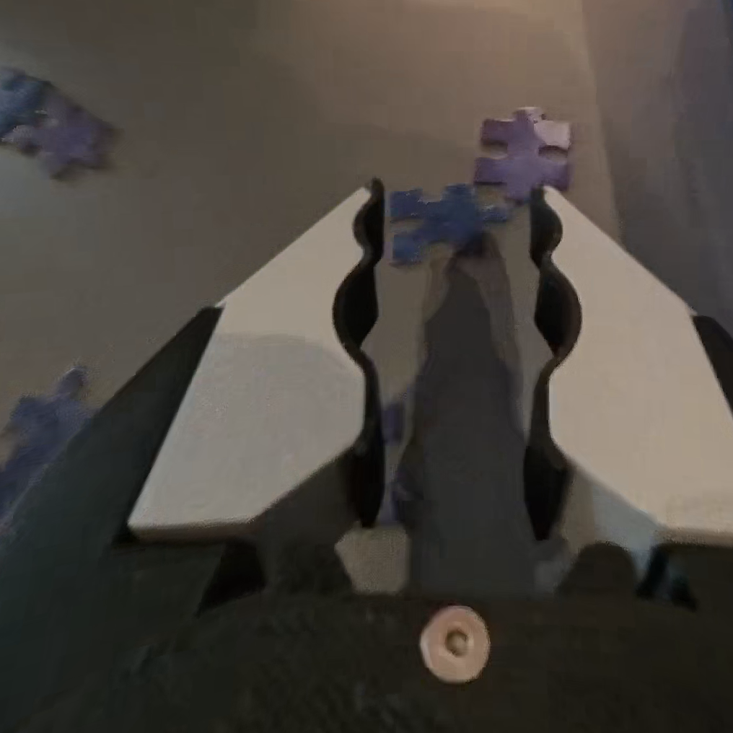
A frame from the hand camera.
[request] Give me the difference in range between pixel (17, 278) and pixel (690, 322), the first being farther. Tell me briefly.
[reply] 0.130 m, approximately.
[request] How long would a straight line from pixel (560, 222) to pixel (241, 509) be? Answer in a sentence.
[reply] My estimate is 0.077 m.
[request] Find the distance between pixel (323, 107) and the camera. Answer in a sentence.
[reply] I'd say 0.208 m.
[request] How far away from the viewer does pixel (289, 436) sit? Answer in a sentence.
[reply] I'd estimate 0.078 m.
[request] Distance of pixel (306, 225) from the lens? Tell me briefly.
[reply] 0.195 m from the camera.
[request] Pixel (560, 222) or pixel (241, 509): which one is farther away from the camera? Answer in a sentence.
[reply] Pixel (560, 222) is more distant.
